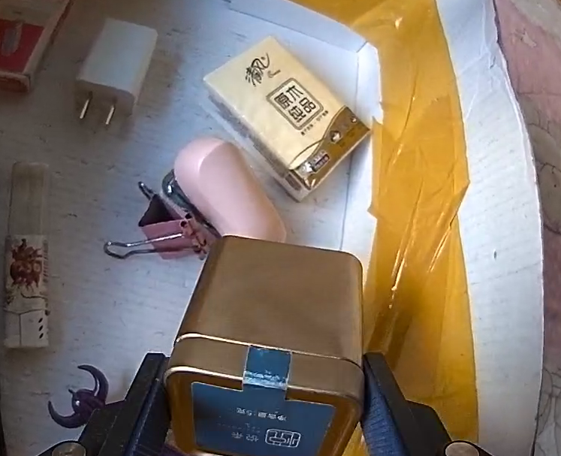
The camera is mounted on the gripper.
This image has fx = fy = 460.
**Question:** From where the camera sits, does the pink binder clip at (167, 235) lie nearer than the gold tin at (275, 348)?
A. Yes
B. No
**Answer:** B.

**Question:** From where the camera sits, does the white tube at (29, 258) lie nearer than the container at (508, 167)?
A. No
B. Yes
**Answer:** A.

**Question:** From where the camera sits, does point (413, 341) lie nearer than the yellow tissue pack at (291, 115)?
A. No
B. Yes
**Answer:** B.

**Question:** From where the camera sits, does point (523, 309) lie nearer than the pink case at (230, 190)?
A. Yes
B. No
**Answer:** A.

**Question:** From where the camera sits, does point (41, 427) lie nearer than the red staple box at (20, 32)?
A. Yes
B. No
**Answer:** A.

**Question:** From where the camera sits, does the white charger plug at (114, 70) lie nearer than point (473, 366)?
A. No
B. Yes
**Answer:** A.

**Question:** The pink binder clip at (167, 235) is how far from the red staple box at (20, 32)?
A. 105 cm
B. 52 cm
C. 26 cm
D. 13 cm
**Answer:** D.

**Question:** Range to point (321, 384)?
A. 21 cm
B. 5 cm
C. 44 cm
D. 10 cm
**Answer:** D.

